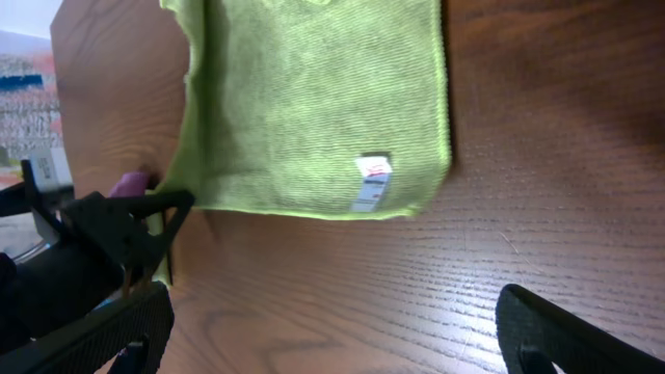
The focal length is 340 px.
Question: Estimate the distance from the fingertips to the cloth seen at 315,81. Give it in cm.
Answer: The gap is 17.9 cm.

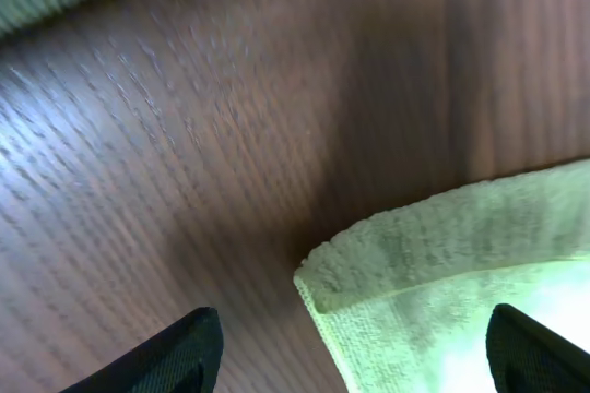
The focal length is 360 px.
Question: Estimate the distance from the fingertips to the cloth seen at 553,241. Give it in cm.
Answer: The gap is 11.6 cm.

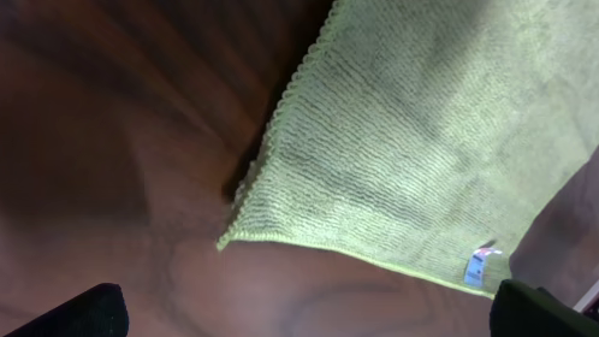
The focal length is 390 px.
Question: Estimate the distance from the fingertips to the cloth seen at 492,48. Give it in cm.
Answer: The gap is 13.4 cm.

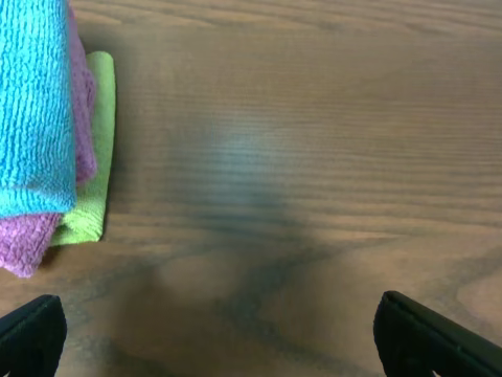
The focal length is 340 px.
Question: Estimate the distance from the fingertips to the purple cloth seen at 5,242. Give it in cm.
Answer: The gap is 9.8 cm.

